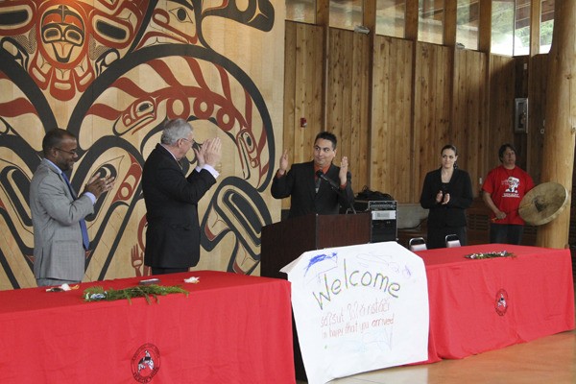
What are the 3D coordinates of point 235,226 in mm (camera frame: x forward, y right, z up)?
(7184, -469, -306)

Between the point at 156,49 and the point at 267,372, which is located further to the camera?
the point at 156,49

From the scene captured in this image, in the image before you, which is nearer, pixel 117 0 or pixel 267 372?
pixel 267 372

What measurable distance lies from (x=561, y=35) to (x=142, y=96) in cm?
429

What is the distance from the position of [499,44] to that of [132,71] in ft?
27.7

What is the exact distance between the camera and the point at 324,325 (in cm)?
442

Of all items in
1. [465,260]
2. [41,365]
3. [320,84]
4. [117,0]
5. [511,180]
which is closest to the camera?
[41,365]

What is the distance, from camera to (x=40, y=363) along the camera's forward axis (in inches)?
127

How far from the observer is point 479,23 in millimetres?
13078

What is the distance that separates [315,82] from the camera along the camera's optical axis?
10.8 meters

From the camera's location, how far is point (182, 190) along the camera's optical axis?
4.39 meters

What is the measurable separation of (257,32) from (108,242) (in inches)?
92.3

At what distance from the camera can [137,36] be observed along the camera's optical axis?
6.54 meters

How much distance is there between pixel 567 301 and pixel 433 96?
255 inches

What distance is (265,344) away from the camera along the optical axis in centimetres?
406

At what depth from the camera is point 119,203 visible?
6.48 metres

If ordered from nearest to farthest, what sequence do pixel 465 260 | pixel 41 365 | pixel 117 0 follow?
pixel 41 365 < pixel 465 260 < pixel 117 0

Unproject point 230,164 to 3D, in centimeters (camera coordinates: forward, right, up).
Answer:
(711, -51, 24)

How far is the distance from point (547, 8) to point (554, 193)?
248 inches

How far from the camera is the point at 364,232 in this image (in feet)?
15.6

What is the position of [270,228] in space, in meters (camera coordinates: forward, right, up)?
(4.68, -0.10, -0.22)

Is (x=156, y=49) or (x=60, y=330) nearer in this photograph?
(x=60, y=330)

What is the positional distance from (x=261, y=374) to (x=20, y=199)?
9.32 feet
